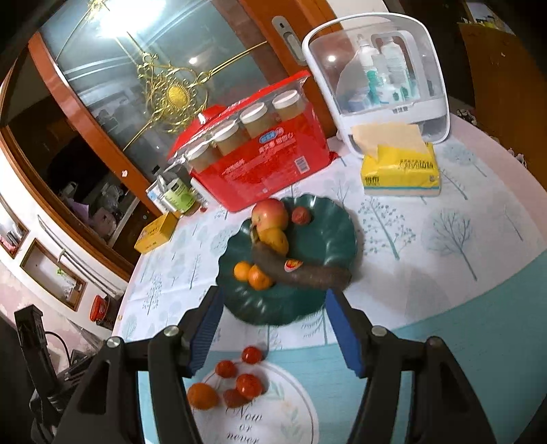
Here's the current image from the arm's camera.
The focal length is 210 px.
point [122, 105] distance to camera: 0.447 m
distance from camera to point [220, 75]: 0.436 m
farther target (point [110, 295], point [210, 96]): point [110, 295]
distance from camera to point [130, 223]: 1.358 m
